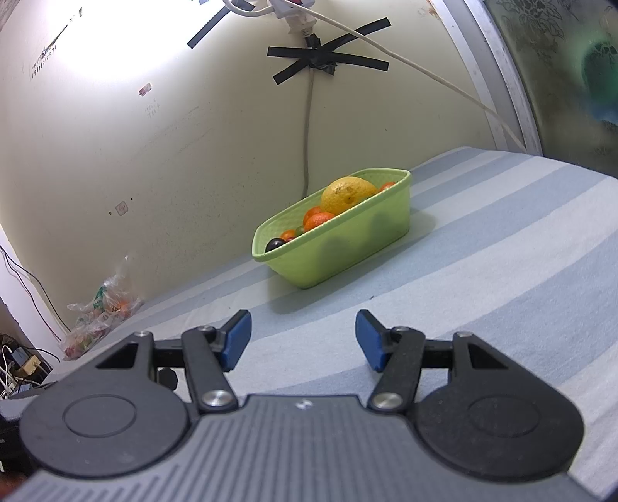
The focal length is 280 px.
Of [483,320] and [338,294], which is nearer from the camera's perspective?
[483,320]

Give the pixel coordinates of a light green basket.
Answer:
(340, 247)

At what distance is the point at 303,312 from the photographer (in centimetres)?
24.8

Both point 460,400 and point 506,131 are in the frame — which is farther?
point 506,131

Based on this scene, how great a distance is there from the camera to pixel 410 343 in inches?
3.18

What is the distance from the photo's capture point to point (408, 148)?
18.82 inches

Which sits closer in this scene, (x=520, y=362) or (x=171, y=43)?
(x=520, y=362)

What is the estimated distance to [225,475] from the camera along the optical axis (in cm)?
3.6

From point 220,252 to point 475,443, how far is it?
0.575m

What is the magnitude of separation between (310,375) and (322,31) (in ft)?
1.695

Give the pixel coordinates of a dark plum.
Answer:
(275, 244)

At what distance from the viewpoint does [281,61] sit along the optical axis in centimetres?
43.0

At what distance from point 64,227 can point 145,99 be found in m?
0.420

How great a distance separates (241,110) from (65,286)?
0.733 metres

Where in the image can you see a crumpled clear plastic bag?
[101,313]

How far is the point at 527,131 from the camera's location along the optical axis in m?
0.377

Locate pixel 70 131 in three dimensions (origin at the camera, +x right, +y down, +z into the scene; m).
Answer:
(-0.553, -0.280, 0.482)

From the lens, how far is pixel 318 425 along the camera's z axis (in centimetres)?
4.9

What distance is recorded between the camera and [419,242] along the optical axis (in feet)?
0.810

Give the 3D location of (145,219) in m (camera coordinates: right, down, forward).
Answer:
(-0.337, -0.062, 0.559)

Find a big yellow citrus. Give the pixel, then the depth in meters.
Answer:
(348,195), 0.291 meters
